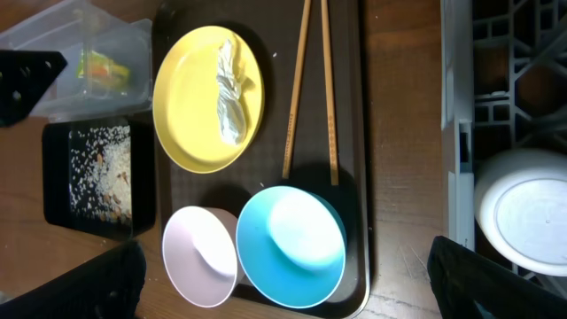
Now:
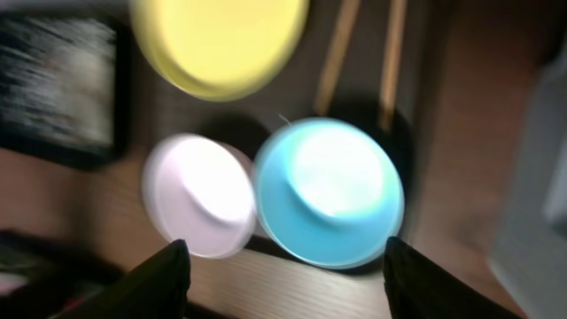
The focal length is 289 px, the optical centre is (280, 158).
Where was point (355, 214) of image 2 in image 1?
[324, 260]
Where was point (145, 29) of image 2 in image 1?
[159, 127]
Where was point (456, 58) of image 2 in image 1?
[379, 121]
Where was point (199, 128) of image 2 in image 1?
[202, 197]
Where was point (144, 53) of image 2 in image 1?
[161, 144]
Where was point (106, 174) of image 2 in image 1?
[138, 241]
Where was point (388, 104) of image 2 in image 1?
[332, 164]
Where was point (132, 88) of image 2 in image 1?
[153, 170]
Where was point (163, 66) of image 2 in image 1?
[172, 152]
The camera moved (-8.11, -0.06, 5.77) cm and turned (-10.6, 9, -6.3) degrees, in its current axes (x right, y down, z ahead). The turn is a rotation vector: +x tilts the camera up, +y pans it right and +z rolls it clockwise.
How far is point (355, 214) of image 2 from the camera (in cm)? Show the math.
Same point in image 1: (324, 260)
Lens distortion: small
Without the rotation = (324, 260) rotated by (10.6, -9, 6.3) degrees = (269, 204)
Disparity in x = 269 - 355 = -86 px
Pixels from centre = 269 - 280 = -11 px
Depth = (focal length * move right - pixels from centre * move ahead) / disparity = (289 * (-8.11) - (-11) * 5.77) / (-86) = (-2343.79 - (-63.47)) / (-86) = -2280.32 / (-86) = 26.5 cm
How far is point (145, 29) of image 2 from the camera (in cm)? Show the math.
Same point in image 1: (159, 127)
Lens distortion: small
Without the rotation = (159, 127) rotated by (10.6, -9, 6.3) degrees = (102, 48)
Disparity in x = 102 - 145 = -43 px
Pixels from centre = 102 - 280 = -178 px
Depth = (focal length * move right - pixels from centre * move ahead) / disparity = (289 * (-8.11) - (-178) * 5.77) / (-43) = (-2343.79 - (-1027.06)) / (-43) = -1316.73 / (-43) = 30.6 cm
